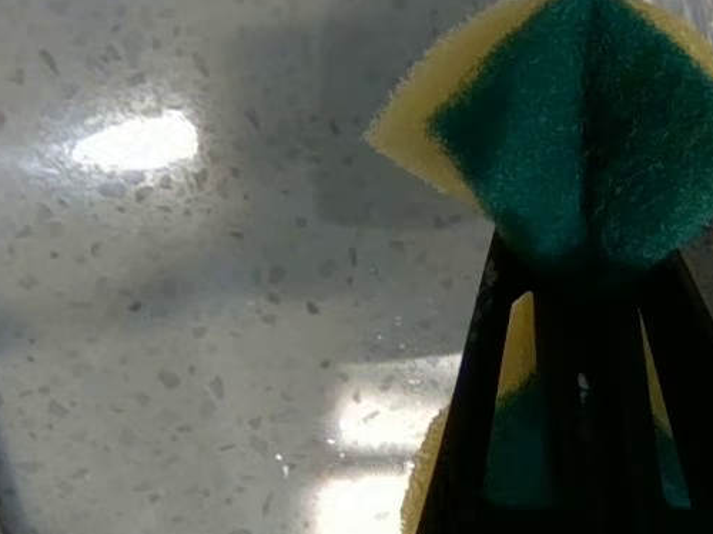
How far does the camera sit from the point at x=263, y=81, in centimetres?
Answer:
Approx. 18.9 cm
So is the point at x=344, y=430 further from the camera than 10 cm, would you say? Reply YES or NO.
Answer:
YES
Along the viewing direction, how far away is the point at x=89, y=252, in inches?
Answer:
Approx. 7.8 in
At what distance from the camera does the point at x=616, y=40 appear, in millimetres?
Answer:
Approx. 70 mm
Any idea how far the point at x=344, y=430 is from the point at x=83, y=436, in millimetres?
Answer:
Approx. 56 mm
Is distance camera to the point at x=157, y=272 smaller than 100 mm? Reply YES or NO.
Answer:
NO
